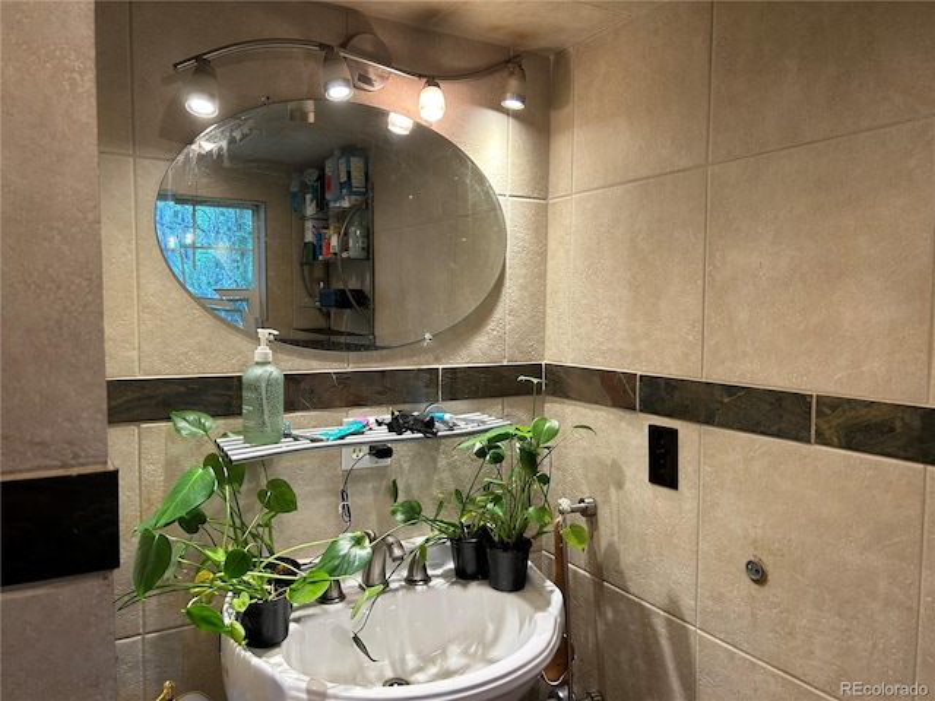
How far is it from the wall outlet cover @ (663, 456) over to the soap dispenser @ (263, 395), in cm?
78.4 centimeters
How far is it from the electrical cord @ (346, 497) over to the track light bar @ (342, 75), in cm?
84.9 centimeters
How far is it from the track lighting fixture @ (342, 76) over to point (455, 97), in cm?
28.6 centimeters
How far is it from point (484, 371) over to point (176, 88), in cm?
85.9 centimeters
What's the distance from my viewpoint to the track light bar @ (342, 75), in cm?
172.4 centimeters
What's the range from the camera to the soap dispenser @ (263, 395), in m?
1.643 meters
